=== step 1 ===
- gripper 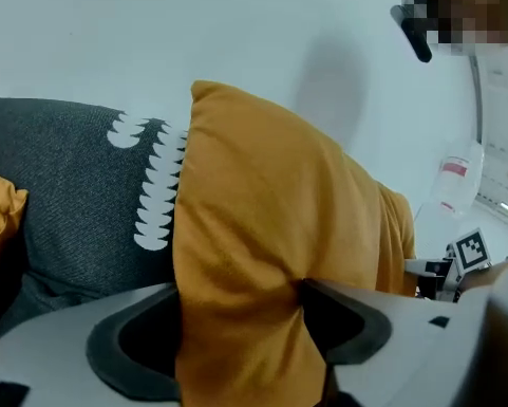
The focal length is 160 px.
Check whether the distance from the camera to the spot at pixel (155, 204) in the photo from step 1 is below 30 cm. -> yep
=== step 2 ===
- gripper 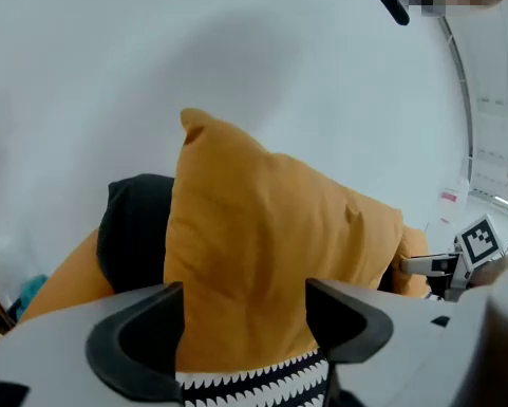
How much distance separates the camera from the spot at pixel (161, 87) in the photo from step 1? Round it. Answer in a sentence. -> The depth of the spot at pixel (161, 87) in the photo from step 1 is 19 cm.
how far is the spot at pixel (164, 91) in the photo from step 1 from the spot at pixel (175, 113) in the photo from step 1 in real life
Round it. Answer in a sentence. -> The straight-line distance between the spot at pixel (175, 113) in the photo from step 1 and the spot at pixel (164, 91) in the photo from step 1 is 4 cm.
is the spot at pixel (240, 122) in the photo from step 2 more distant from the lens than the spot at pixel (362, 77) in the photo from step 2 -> nope
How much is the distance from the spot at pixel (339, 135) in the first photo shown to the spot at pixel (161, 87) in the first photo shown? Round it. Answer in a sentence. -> The spot at pixel (339, 135) in the first photo shown and the spot at pixel (161, 87) in the first photo shown are 37 cm apart.
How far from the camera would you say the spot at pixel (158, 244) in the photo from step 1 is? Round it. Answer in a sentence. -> The spot at pixel (158, 244) in the photo from step 1 has a depth from the camera of 19 cm.
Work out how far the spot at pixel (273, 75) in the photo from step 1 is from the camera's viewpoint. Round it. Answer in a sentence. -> The z-distance from the camera to the spot at pixel (273, 75) in the photo from step 1 is 24 cm.
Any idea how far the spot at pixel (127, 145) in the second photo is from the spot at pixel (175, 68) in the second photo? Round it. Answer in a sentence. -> The Euclidean distance from the spot at pixel (127, 145) in the second photo to the spot at pixel (175, 68) in the second photo measures 17 cm.
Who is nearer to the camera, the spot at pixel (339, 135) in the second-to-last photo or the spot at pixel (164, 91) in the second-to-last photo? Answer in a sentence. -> Of the spot at pixel (339, 135) in the second-to-last photo and the spot at pixel (164, 91) in the second-to-last photo, the shallower in depth is the spot at pixel (164, 91) in the second-to-last photo.
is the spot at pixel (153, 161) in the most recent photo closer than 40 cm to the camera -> yep
